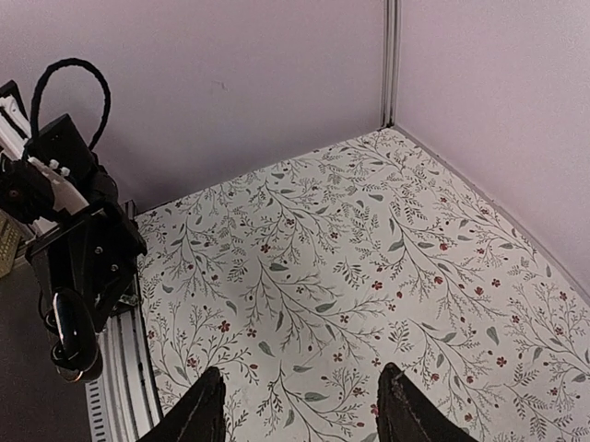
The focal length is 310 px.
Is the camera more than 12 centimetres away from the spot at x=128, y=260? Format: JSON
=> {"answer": true}
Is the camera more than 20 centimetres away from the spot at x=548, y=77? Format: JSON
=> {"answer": true}
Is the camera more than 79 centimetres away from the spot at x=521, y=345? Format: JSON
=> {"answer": false}
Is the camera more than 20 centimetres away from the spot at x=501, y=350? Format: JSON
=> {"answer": true}
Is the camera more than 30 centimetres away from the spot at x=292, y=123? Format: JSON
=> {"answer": true}
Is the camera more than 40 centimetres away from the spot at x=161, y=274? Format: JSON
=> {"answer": true}
